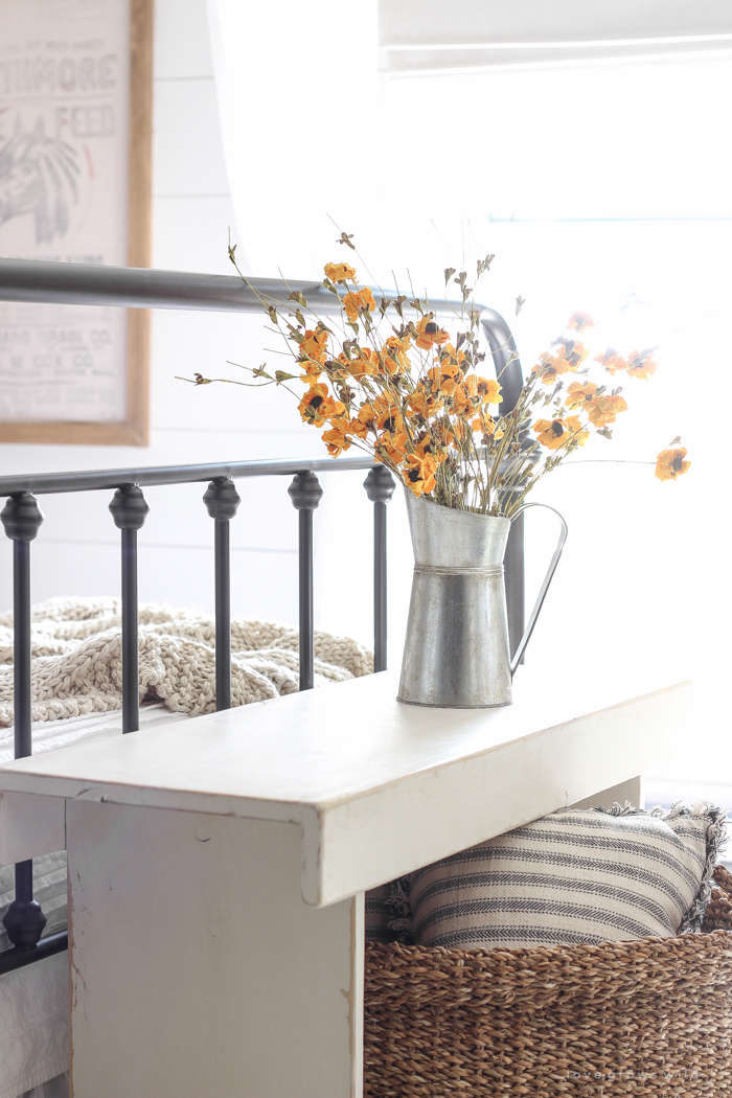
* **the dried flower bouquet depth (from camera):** 1.78 metres
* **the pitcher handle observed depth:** 1.96 metres
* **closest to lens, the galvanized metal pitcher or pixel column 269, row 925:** Pixel column 269, row 925
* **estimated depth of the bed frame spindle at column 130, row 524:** 1.86 metres
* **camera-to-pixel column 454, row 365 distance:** 1.78 metres
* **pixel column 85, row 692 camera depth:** 2.13 metres
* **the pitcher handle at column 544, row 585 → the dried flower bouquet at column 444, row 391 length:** 0.29 metres
